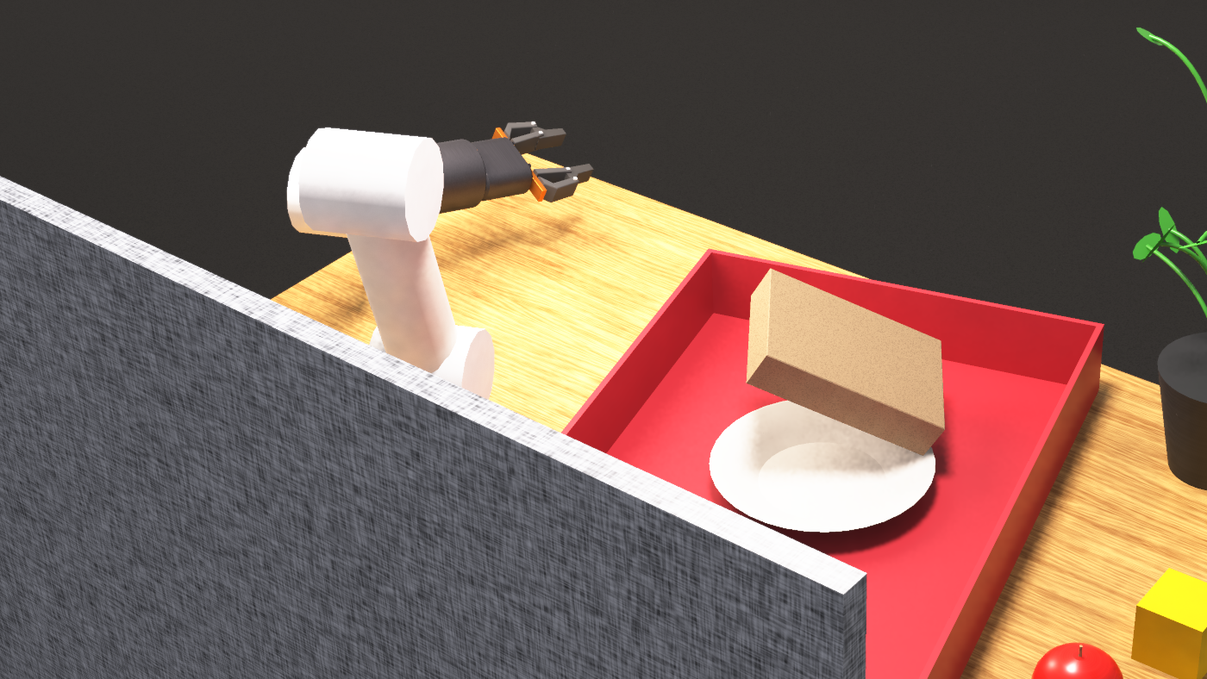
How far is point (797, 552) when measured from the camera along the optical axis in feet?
3.62

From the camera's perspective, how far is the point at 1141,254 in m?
1.96

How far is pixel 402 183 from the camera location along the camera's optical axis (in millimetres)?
1773

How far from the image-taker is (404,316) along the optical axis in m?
1.90

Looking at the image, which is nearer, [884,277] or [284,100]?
[884,277]

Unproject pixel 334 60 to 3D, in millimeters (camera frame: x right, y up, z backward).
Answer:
(-539, 558, -4390)

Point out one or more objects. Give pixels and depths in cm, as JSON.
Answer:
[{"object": "box", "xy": [846, 363], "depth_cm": 194.9}]

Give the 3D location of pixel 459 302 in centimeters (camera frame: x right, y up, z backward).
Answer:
(-15.0, 3.8, -227.7)

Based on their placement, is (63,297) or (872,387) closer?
(63,297)

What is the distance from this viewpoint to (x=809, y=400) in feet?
6.36

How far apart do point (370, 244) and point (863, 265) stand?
190.1 centimetres

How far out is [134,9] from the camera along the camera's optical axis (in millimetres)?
4650

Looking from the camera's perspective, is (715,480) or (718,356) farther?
(718,356)

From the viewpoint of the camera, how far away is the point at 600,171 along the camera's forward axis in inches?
155.38

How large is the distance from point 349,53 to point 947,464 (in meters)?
2.65

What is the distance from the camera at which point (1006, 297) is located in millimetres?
3524

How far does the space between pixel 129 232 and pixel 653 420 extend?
200.8 cm

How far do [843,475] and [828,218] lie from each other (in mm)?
1819
